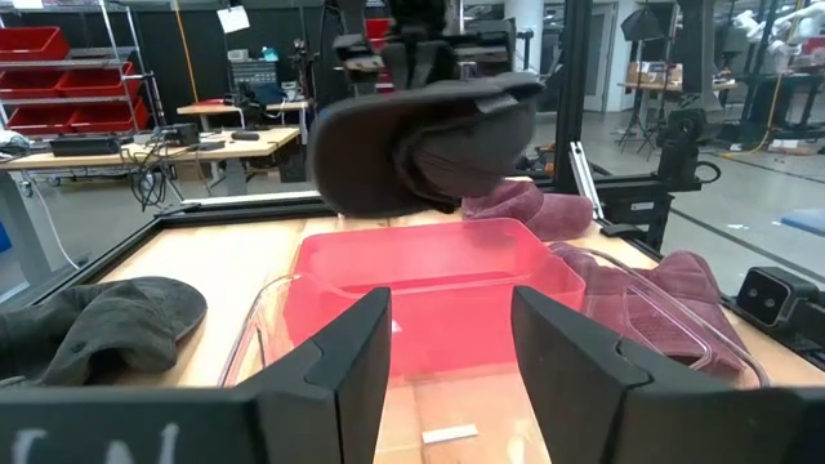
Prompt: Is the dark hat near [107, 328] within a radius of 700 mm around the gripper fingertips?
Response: yep

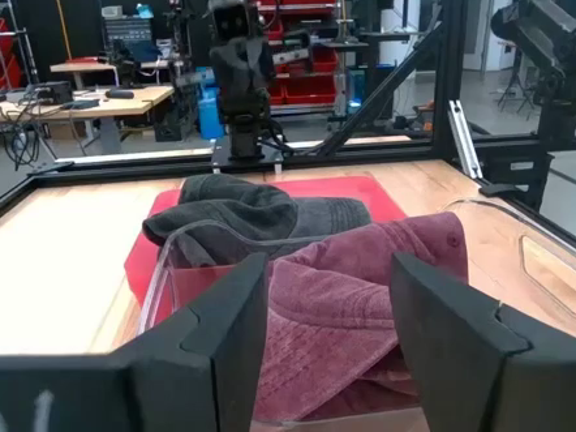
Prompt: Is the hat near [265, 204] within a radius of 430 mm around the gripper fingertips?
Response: yep

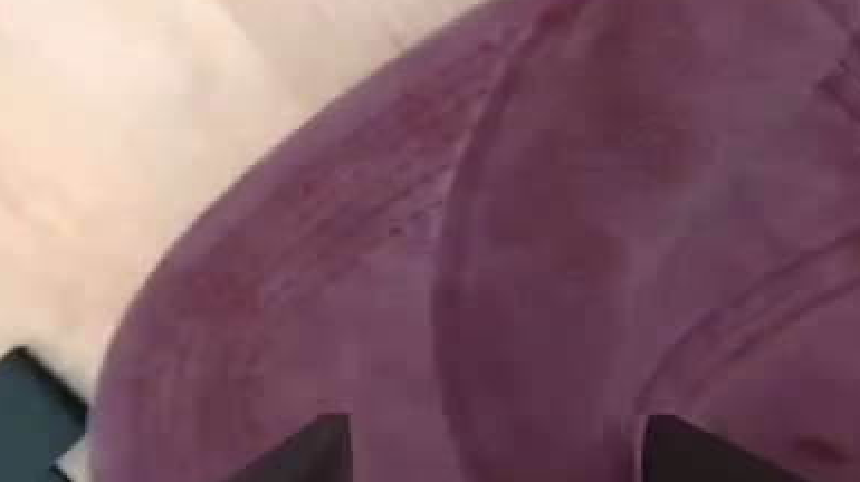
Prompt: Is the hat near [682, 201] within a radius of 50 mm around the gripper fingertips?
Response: nope

